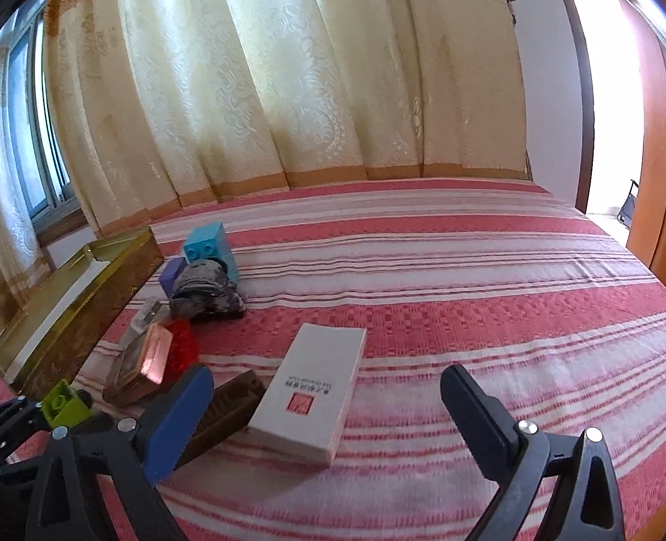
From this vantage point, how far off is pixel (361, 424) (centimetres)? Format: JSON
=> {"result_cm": 13.2}
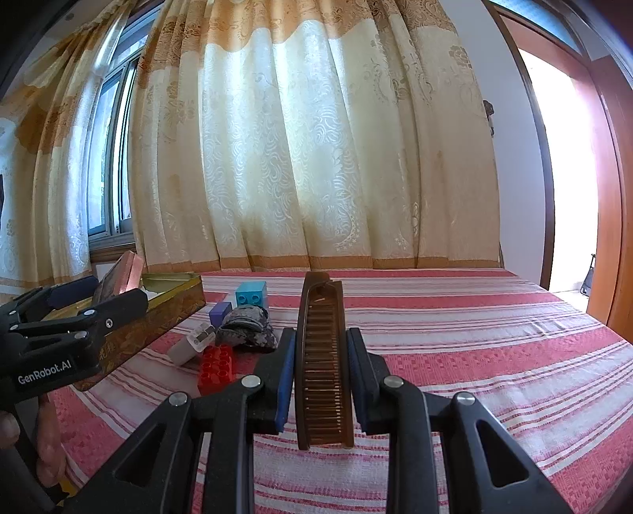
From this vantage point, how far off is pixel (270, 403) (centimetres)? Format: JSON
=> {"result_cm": 7.0}
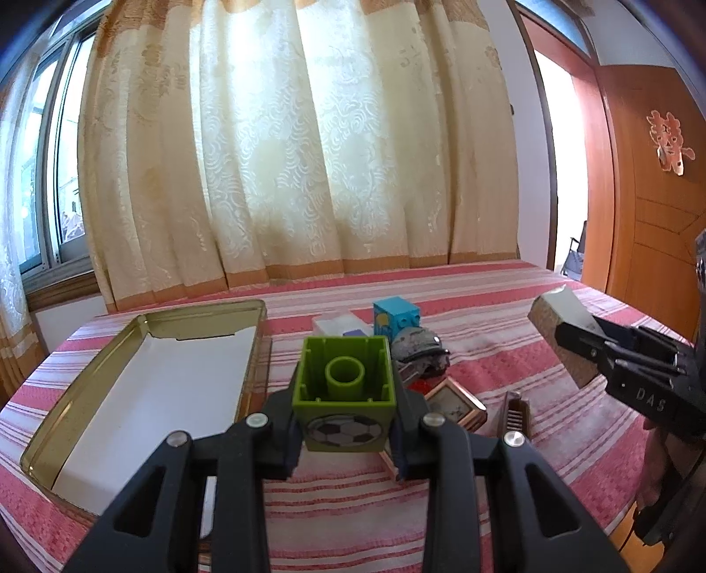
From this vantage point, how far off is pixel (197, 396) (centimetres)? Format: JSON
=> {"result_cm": 22.4}
